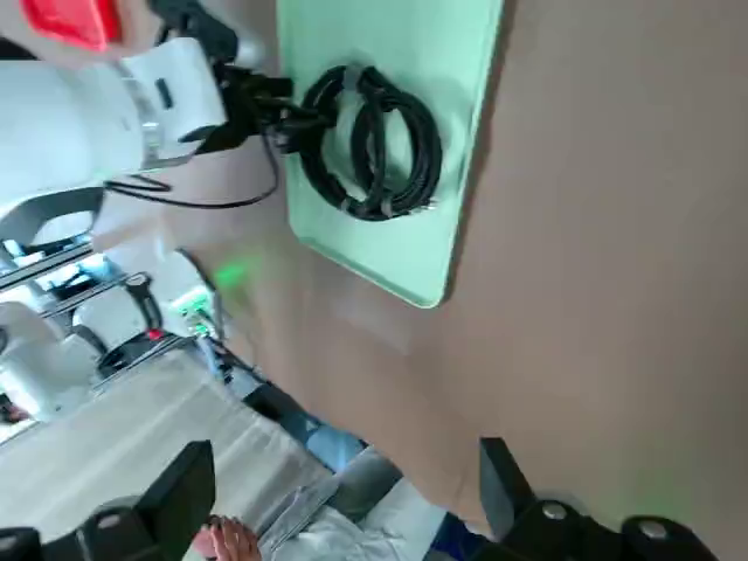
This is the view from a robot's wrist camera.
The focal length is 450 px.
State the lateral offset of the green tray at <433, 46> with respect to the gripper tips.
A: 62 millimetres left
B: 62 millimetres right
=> B
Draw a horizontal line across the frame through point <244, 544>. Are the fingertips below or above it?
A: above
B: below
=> A
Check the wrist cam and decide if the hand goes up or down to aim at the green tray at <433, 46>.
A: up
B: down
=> A
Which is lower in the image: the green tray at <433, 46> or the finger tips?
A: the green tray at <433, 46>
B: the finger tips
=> B
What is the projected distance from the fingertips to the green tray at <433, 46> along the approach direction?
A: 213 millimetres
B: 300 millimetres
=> B
